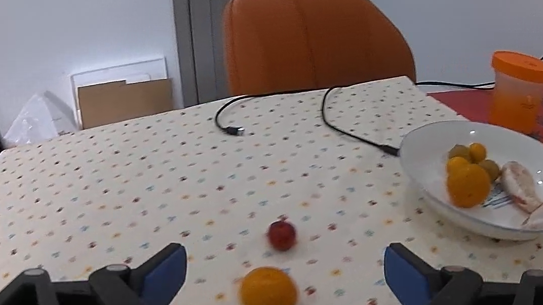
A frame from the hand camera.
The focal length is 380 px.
- more distant of the loose orange located at (268, 295) / the small red fruit located at (281, 235): The small red fruit
- the small red fruit located at (281, 235)_width: 2.5 cm
- the white plate located at (423, 145) vs the orange chair located at (316, 39) farther: The orange chair
